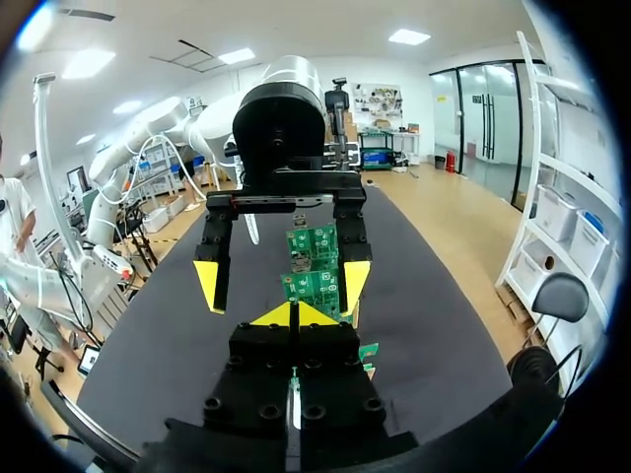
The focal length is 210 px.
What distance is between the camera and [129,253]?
6.181 ft

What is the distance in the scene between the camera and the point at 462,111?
8.955ft

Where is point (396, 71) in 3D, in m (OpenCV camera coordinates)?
(1.995, -3.373, 3.114)

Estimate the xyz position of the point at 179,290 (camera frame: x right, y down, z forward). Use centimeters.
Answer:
(-26.3, 12.9, 37.8)

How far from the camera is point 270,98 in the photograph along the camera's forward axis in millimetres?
112

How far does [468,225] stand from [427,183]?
53.37 inches

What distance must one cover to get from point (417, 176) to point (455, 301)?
3.595 meters

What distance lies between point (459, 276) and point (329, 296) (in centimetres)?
154.0

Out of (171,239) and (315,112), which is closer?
(315,112)

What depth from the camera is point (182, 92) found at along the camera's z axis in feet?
10.784

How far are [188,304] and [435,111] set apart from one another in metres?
5.354

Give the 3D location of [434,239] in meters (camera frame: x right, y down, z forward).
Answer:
(1.200, 0.089, 1.629)

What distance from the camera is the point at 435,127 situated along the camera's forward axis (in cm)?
366.5

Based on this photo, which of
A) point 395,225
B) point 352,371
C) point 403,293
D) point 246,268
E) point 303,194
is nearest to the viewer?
point 352,371

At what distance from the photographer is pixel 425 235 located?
5.615 ft

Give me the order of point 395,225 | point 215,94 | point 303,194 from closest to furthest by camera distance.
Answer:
point 303,194 → point 395,225 → point 215,94

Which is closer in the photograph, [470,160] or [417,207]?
[417,207]

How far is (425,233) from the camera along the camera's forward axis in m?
1.743

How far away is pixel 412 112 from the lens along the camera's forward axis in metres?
3.538

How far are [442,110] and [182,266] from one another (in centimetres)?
516.5

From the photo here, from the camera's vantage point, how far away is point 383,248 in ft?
1.403

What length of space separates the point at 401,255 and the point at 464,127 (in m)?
4.472

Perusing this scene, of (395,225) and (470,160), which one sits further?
(470,160)
